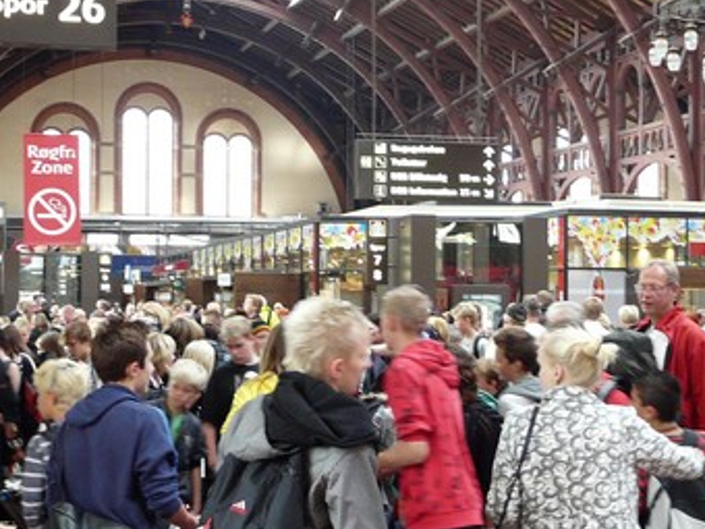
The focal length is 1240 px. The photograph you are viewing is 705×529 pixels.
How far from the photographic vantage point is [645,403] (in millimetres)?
3954

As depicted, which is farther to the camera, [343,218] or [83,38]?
[343,218]

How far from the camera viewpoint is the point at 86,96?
43.9 metres

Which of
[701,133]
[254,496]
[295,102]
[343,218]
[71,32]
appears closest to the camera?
[254,496]

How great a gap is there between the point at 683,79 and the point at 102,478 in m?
24.6

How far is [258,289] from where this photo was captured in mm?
19704

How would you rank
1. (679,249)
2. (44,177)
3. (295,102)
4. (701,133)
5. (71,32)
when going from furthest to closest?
(295,102) > (701,133) > (679,249) > (44,177) > (71,32)

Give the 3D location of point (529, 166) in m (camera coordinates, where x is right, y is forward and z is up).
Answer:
(4.63, 32.57, 2.54)

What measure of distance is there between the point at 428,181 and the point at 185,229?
88.3ft

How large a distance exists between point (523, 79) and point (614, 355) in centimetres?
2940

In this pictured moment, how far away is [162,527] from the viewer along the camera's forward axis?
11.5ft

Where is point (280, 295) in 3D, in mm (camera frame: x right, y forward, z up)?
(-1135, 19553, -496)

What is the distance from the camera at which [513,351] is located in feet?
14.9

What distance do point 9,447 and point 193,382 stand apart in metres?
1.97

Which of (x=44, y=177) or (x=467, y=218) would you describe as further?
(x=467, y=218)

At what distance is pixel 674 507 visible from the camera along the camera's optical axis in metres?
3.95

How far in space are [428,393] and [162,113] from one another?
1653 inches

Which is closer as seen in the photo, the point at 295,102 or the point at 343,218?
the point at 343,218

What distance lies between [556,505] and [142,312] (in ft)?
27.2

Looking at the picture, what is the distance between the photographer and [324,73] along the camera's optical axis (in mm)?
43214

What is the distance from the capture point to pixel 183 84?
147 ft

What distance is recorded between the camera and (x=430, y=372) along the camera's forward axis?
3.73m

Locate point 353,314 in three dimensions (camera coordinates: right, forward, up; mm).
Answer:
(2, 2848, -115)
